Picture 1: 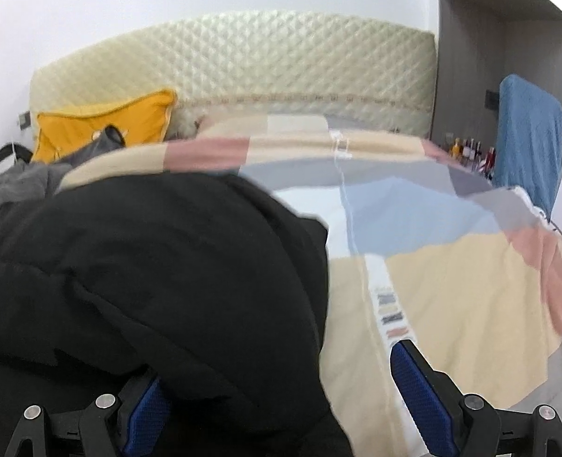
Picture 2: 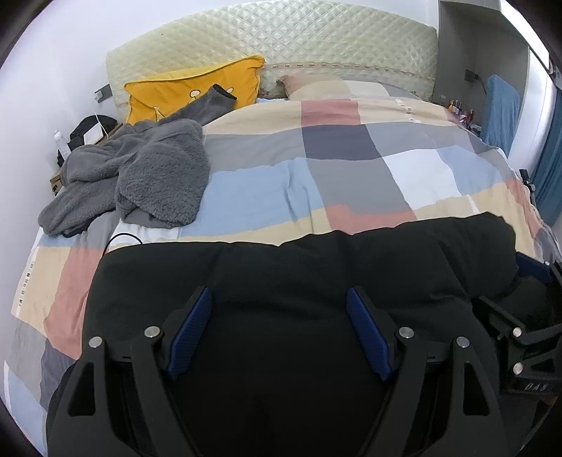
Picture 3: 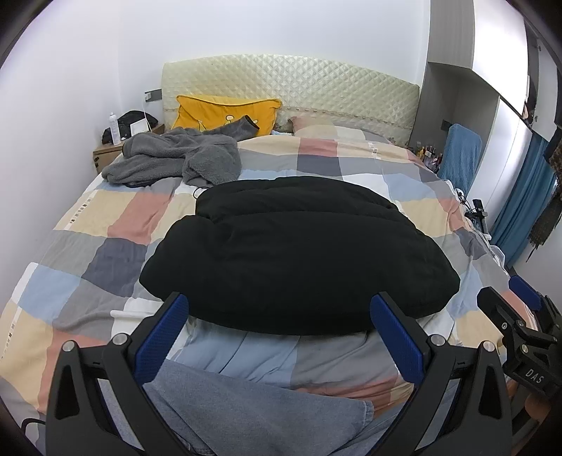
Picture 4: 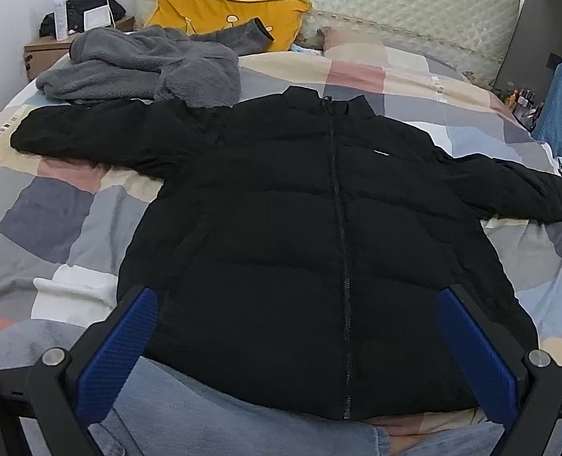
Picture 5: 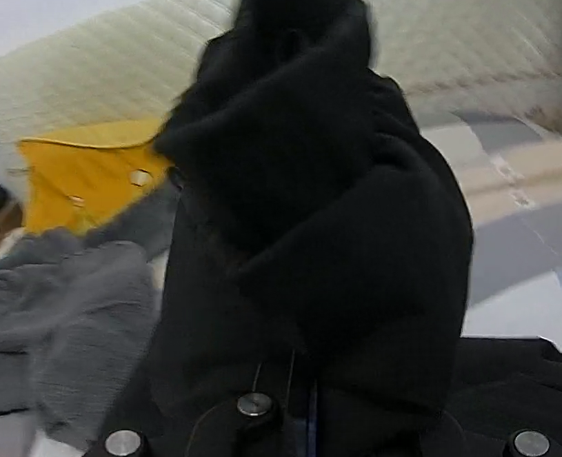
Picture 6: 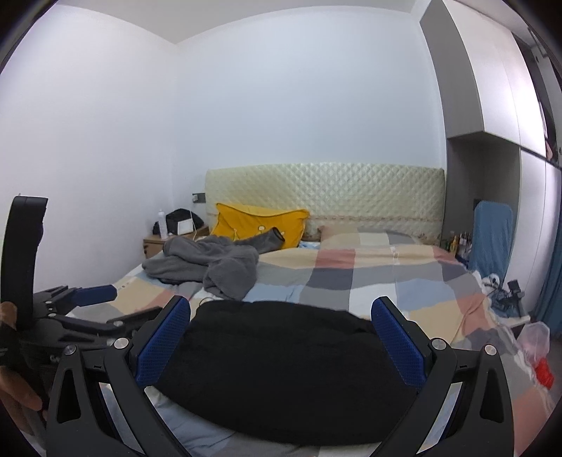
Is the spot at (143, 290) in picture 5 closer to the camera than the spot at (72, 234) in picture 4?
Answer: nope
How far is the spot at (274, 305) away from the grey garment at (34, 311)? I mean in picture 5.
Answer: about 65 centimetres
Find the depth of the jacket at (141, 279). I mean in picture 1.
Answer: about 10 centimetres
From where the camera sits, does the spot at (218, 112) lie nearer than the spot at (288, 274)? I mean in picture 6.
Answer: nope
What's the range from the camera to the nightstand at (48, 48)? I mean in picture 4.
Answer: about 100 centimetres
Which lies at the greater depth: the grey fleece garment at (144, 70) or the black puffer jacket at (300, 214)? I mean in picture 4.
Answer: the grey fleece garment
